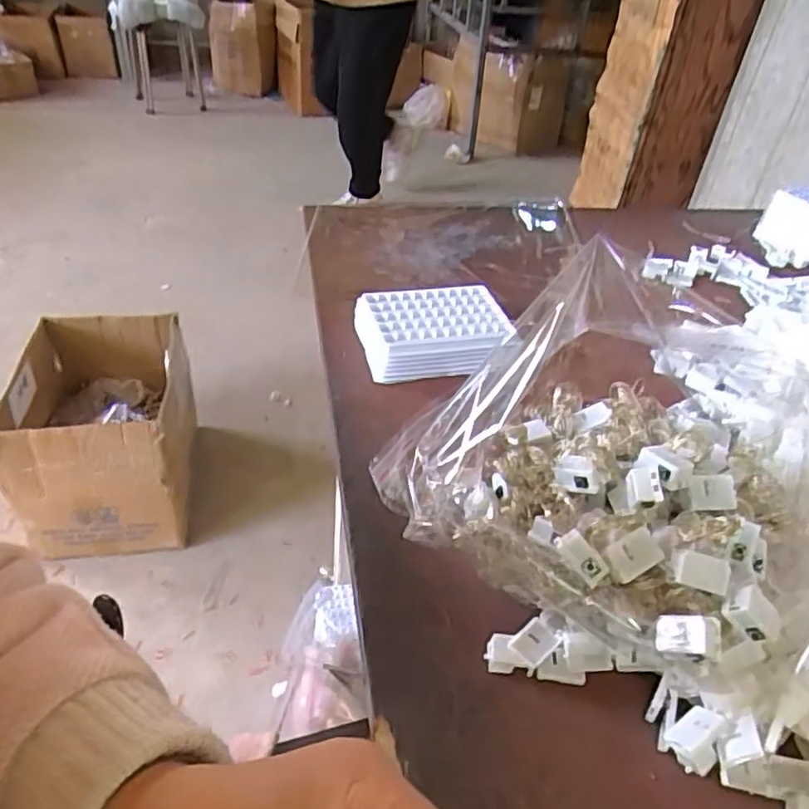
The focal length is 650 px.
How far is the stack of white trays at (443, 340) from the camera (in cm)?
58.1
